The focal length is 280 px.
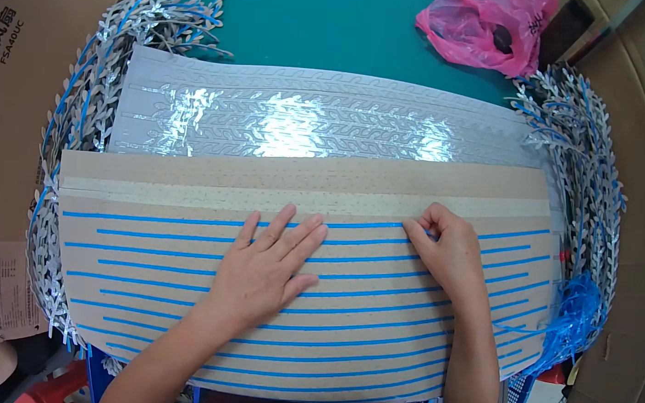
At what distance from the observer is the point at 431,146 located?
0.402 meters

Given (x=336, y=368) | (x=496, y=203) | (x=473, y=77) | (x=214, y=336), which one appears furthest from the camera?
(x=473, y=77)

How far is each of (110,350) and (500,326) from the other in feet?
2.020

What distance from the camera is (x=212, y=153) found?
0.378m

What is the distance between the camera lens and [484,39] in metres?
0.431

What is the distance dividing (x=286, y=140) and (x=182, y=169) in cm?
15.5

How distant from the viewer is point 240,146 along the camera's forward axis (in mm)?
382

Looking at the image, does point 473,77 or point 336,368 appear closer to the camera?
point 336,368

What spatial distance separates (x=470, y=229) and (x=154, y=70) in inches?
20.14

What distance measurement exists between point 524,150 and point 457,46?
0.223 meters

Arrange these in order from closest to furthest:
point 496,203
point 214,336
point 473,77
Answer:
1. point 214,336
2. point 496,203
3. point 473,77

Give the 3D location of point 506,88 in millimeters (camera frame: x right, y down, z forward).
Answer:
(376, -216, 443)

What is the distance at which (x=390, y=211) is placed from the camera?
15.08 inches

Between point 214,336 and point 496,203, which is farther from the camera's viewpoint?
point 496,203

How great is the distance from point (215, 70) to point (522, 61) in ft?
1.823

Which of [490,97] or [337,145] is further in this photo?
[490,97]

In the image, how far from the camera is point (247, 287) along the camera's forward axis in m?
0.309

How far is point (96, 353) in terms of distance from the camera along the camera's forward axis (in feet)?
1.864

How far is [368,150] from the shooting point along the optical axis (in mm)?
392

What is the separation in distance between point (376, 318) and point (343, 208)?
15.6 cm

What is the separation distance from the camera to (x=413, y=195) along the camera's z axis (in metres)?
0.387

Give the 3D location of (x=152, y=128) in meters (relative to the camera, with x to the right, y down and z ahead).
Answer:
(-0.252, -0.109, 0.356)

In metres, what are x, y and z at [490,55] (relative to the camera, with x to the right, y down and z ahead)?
(0.329, -0.266, 0.415)
